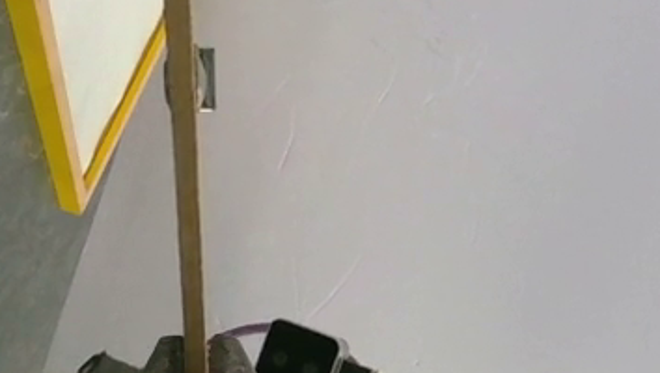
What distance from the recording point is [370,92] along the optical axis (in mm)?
879

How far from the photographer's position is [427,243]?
2.861 ft

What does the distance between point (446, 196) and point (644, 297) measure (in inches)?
8.95

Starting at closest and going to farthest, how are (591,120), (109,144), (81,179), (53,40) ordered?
(53,40) → (81,179) → (109,144) → (591,120)

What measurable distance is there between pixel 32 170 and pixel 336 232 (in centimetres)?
36.6

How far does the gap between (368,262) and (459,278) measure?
0.318ft

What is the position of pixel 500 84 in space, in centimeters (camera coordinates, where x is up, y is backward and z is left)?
(10.4, -88.9, -17.5)

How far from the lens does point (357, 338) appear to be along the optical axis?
0.859 metres

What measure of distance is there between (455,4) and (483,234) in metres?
0.243

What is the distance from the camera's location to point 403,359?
0.862 meters

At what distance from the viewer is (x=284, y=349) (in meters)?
0.428

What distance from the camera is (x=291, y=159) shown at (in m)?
0.868

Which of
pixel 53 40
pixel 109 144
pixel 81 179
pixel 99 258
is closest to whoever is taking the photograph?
pixel 53 40

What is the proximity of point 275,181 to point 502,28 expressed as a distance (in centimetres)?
28.7

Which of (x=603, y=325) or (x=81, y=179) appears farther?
(x=603, y=325)

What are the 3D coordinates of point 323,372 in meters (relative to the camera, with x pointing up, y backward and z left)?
(-0.098, -0.421, 0.004)

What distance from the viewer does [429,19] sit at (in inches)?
35.00

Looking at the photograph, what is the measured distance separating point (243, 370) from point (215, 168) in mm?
751

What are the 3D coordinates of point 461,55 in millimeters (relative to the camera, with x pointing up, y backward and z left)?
(136, -888, -134)

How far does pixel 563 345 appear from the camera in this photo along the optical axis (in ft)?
2.863

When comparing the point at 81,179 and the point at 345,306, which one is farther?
the point at 345,306

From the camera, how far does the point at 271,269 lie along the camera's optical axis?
85.8 cm

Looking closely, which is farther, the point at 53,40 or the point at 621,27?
the point at 621,27
